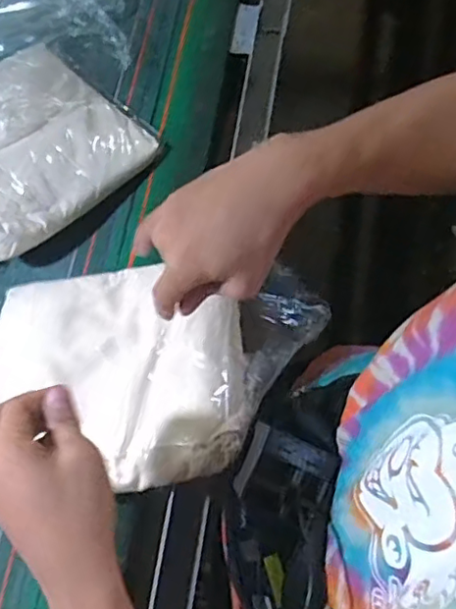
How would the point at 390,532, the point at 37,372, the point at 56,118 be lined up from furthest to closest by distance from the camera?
the point at 56,118 > the point at 37,372 > the point at 390,532

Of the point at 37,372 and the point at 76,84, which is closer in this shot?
the point at 37,372

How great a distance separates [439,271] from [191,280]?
44.64 inches

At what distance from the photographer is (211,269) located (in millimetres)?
383

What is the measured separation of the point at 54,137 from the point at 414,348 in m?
0.413

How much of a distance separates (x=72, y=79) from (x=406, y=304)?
1.040 m

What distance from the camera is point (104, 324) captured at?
55.7cm

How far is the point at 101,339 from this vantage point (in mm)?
547

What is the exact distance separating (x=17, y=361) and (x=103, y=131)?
0.890 ft

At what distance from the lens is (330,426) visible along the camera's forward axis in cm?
47.7

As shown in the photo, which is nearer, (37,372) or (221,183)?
(221,183)

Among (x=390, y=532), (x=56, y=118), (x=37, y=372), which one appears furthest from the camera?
(x=56, y=118)

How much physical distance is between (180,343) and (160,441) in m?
0.088

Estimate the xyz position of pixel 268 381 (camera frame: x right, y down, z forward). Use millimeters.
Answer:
(33, 66, 530)

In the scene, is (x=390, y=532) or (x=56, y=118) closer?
(x=390, y=532)

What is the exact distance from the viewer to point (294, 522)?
1.415ft

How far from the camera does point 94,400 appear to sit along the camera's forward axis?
20.69 inches

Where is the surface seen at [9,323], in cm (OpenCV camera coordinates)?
(-21.5, 1.8, 55.8)

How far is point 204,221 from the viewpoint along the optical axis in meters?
0.372

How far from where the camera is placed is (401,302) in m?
1.451

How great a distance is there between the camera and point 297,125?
172.0 centimetres

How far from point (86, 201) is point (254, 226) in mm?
287

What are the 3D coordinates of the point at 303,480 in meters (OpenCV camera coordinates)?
(0.051, 0.124, 0.437)
